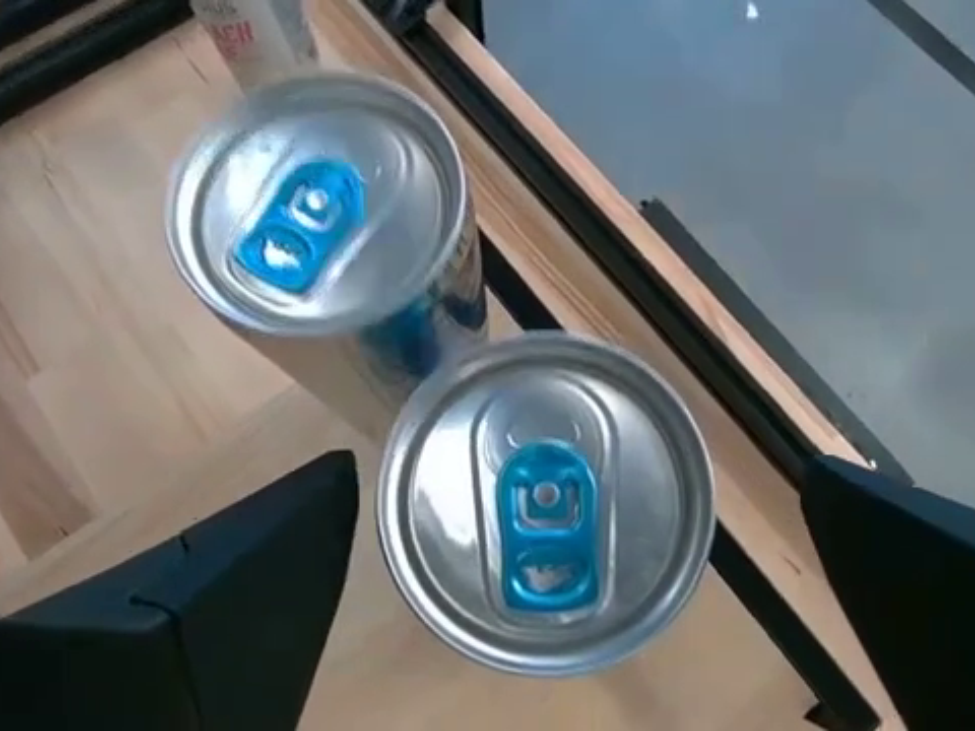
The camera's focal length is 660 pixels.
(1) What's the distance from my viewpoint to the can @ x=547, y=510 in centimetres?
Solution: 10.0 centimetres
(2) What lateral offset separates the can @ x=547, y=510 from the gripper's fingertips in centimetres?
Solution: left 0.9 centimetres
